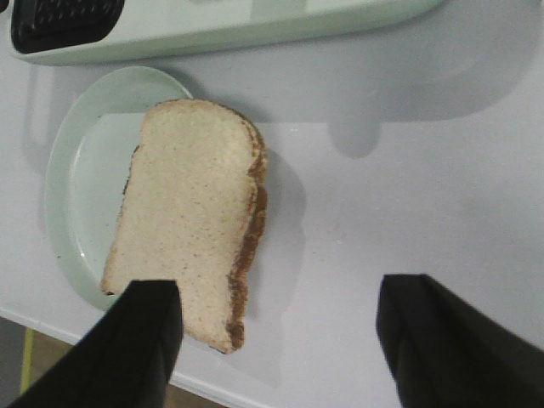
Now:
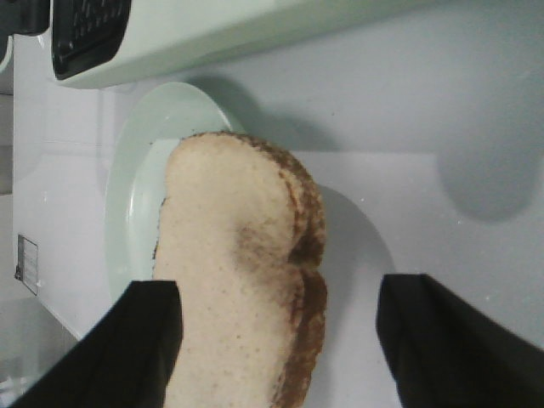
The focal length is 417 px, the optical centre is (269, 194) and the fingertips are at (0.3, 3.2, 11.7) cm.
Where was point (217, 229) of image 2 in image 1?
[189, 162]
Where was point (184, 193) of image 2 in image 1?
[159, 140]
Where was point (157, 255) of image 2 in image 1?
[128, 190]
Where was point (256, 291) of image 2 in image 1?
[223, 196]
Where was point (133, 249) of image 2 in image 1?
[75, 206]
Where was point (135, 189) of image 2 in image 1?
[79, 156]
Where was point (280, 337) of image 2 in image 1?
[240, 221]
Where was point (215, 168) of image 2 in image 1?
[189, 122]
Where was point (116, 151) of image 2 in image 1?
[65, 122]
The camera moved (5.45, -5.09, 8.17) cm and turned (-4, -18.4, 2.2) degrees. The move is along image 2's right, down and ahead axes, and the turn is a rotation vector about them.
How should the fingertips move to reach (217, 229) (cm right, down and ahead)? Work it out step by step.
Match in image 1: (189, 162)
Lens distortion: small
Without the rotation = (189, 162) rotated by (4, 18.4, -2.2) degrees = (322, 133)
Parallax in x = 322 - 217 = 105 px
Pixels from centre = 322 - 269 = 53 px
Depth = (focal length · move right - pixels from centre · move ahead) / parallax = (417 · 5.45 - 53 · 8.17) / 105 = (2272.65 - 433.01) / 105 = 1839.64 / 105 = 17.5 cm
Right of the camera = (x - centre x) · depth / focal length = (217 - 269) · 17.5 / 417 = -2.2 cm
Down from the camera = (y - centre y) · depth / focal length = (229 - 194) · 17.5 / 417 = 1.5 cm
From the fingertips = (right, down, depth) - fingertips = (-2.2, 1.5, 17.5) - (0.3, 3.2, 11.7) = (-2.5, -1.7, 5.8) cm
Is that point where the fingertips would close? no
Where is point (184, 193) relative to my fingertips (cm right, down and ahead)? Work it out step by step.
Match in image 1: (159, 140)
Lens distortion: small
Without the rotation = (159, 140) rotated by (4, 18.4, -2.2) degrees = (292, 114)
Parallax in x = 292 - 184 = 108 px
Pixels from centre = 292 - 269 = 23 px
Depth = (focal length · move right - pixels from centre · move ahead) / parallax = (417 · 5.45 - 23 · 8.17) / 108 = (2272.65 - 187.91) / 108 = 2084.74 / 108 = 19.3 cm
Right of the camera = (x - centre x) · depth / focal length = (184 - 269) · 19.3 / 417 = -3.9 cm
Down from the camera = (y - centre y) · depth / focal length = (193 - 194) · 19.3 / 417 = 0.0 cm
From the fingertips = (right, down, depth) - fingertips = (-3.9, 0.0, 19.3) - (0.3, 3.2, 11.7) = (-4.2, -3.2, 7.6) cm
Is that point where the fingertips would close? no
